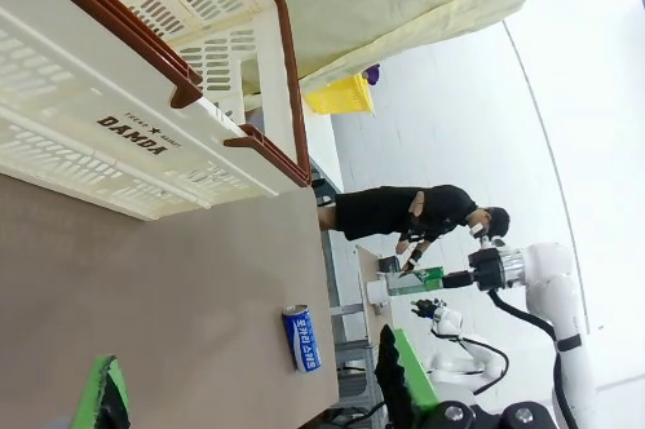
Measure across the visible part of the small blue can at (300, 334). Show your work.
Physical span: about 13.6 cm
Edges: (294, 306), (309, 371)
Apparent span = sqrt((309 - 294)^2 + (371 - 306)^2) = 67 px
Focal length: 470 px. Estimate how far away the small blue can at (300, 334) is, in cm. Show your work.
Depth = focal length * physical span / apparent span = 470 * 13.6 / 67 = 95.4 cm
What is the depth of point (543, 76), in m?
4.021
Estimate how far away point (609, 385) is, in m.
3.419
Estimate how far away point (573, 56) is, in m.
3.877
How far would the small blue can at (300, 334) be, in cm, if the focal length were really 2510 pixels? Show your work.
Depth = focal length * physical span / apparent span = 2510 * 13.6 / 67 = 509.5 cm
